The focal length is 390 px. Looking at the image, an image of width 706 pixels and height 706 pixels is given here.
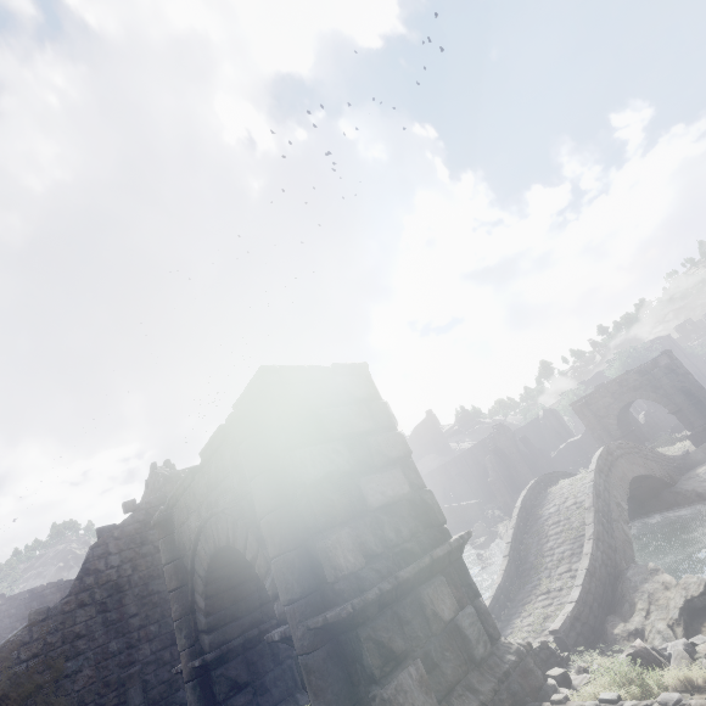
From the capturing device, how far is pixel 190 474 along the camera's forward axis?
9.16 m

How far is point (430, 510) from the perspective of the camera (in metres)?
6.83

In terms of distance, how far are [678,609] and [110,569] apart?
16328mm

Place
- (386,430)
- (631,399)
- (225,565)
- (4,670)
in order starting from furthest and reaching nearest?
(631,399) → (4,670) → (225,565) → (386,430)

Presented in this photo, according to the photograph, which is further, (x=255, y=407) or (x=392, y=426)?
(x=392, y=426)

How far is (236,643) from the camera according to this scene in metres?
8.72

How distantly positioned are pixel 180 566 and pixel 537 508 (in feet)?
49.9

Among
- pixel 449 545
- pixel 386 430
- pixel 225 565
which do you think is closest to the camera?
pixel 449 545

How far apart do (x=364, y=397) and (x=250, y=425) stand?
2.23 m

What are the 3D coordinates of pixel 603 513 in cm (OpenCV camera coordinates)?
(908, 590, 1396)

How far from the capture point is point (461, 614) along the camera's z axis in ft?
19.6

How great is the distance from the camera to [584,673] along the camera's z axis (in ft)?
20.7

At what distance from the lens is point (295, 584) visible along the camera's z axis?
5592mm

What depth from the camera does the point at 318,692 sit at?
5.08 m

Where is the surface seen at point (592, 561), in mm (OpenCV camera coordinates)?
(7421, 6555, 11922)

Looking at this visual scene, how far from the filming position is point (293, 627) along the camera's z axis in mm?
5470

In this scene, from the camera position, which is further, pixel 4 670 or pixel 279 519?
pixel 4 670

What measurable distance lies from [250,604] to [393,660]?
18.5 feet

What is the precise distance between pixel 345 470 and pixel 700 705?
4.75m

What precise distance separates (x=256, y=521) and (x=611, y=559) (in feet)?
40.1

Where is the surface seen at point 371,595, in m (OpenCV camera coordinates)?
(0.25, 3.27, 5.16)

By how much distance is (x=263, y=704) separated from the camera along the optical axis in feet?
27.9

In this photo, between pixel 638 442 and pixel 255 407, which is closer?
pixel 255 407
